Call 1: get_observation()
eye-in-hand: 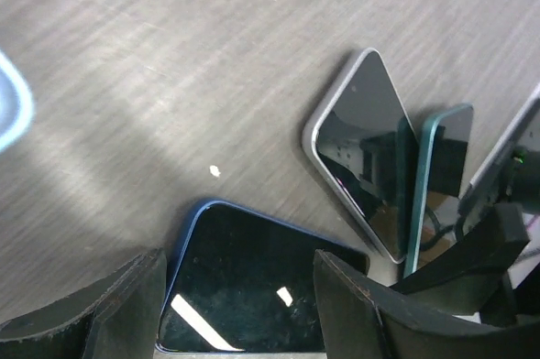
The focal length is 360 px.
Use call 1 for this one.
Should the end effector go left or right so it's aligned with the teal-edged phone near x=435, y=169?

Right

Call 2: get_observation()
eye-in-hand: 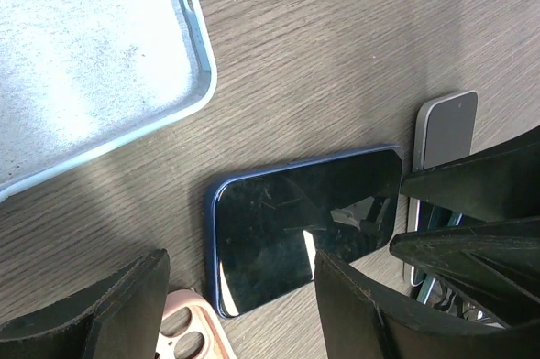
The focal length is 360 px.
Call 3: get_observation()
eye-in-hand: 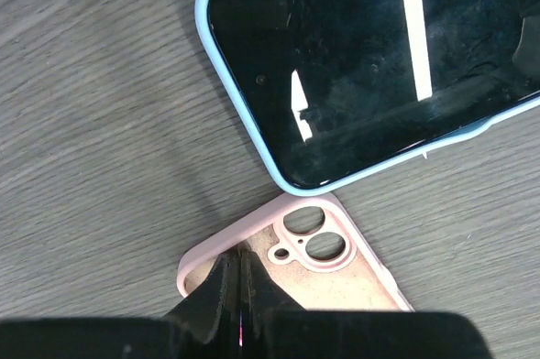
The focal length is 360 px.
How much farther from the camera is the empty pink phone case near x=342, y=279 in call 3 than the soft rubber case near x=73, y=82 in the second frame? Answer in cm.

4.6 cm

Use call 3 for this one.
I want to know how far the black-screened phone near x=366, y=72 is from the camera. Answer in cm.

Approx. 10.3 cm

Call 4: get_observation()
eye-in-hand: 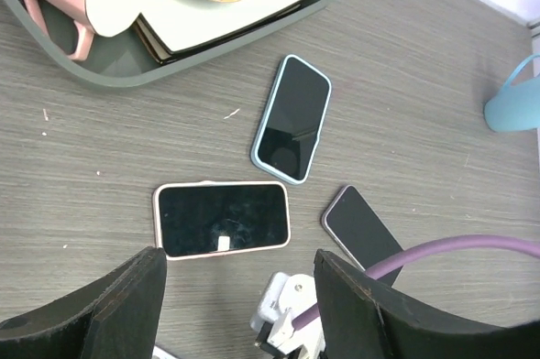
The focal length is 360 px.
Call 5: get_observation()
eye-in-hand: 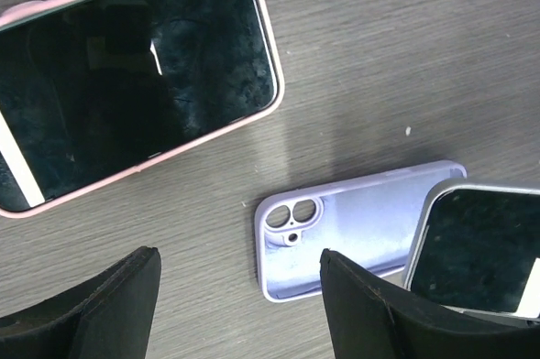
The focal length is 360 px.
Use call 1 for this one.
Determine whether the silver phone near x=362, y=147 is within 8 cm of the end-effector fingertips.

No

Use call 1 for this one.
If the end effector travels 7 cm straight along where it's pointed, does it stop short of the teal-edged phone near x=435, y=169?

Yes

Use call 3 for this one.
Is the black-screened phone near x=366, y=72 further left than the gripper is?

No

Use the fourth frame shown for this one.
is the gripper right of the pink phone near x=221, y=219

Yes

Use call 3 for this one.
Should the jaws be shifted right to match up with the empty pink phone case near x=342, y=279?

Yes

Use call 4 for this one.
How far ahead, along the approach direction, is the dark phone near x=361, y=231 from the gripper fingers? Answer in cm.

Approx. 20.1 cm

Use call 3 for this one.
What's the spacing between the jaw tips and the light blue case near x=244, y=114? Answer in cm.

Approx. 6.4 cm

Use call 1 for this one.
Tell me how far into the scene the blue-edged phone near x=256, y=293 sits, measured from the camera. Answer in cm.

Approx. 18.3 cm

